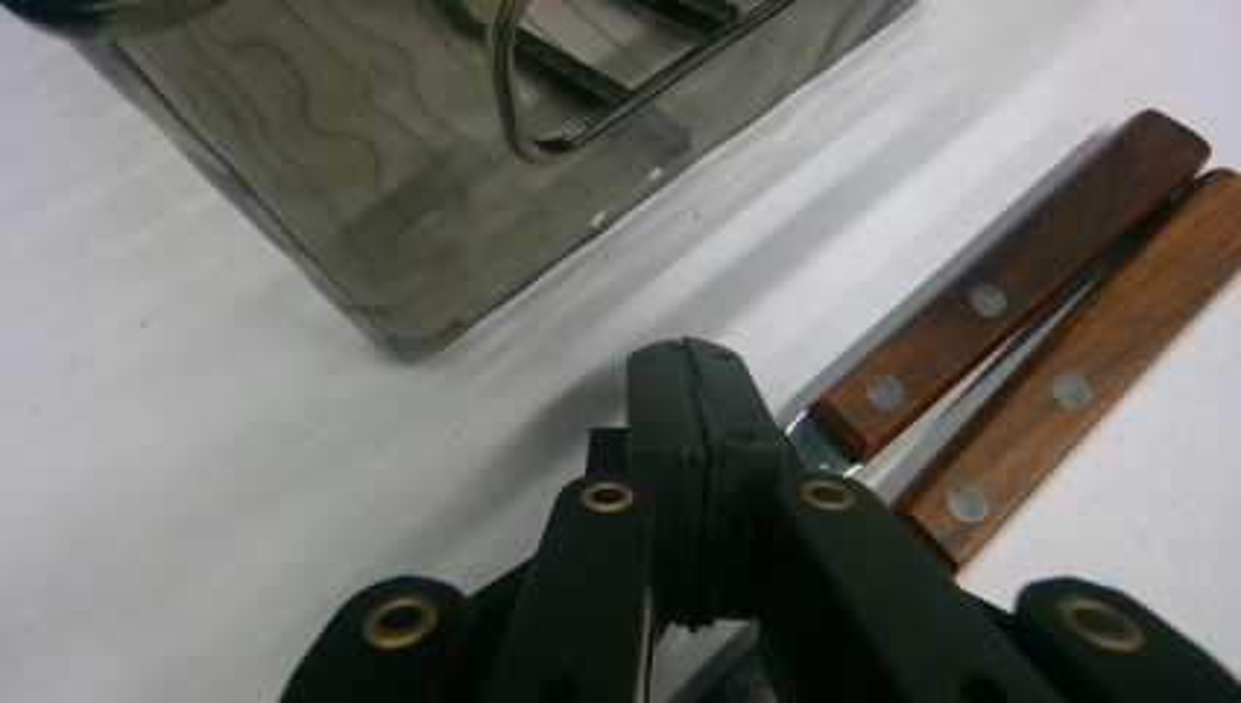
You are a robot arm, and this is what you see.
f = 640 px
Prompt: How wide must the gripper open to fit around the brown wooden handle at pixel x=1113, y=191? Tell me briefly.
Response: Roughly 0.013 meters.

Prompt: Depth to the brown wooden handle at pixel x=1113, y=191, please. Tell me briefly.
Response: About 0.120 meters from the camera.

